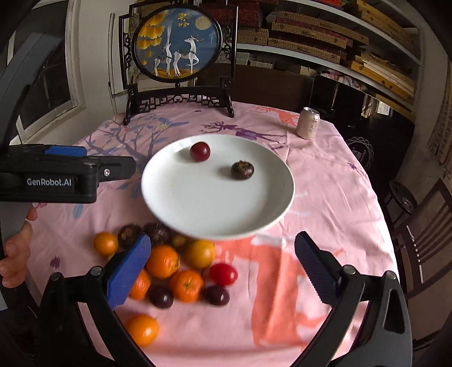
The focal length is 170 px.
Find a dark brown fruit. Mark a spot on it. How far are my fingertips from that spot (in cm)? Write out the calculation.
Where the fingertips would meet: pixel (225, 232), depth ≈ 12.9 cm
Dark brown fruit: pixel (242, 170), depth ≈ 30.0 cm
Forward = object depth - fingertip depth = 30.0 - 12.9 = 17.1 cm
Right of the fingertips ≈ 3.2 cm
Down from the fingertips ≈ -6.1 cm
Straight-line distance = √(forward² + right² + down²) = √(17.1² + 3.2² + (-6.1)²) = 18.4 cm
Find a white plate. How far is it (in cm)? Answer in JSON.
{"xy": [198, 199], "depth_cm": 27.6}
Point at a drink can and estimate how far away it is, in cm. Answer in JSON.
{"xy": [310, 117], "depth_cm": 43.6}
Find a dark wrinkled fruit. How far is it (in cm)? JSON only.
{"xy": [217, 296], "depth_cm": 15.1}
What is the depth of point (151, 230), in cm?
19.4
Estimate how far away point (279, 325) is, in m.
0.141
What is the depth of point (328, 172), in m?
0.351
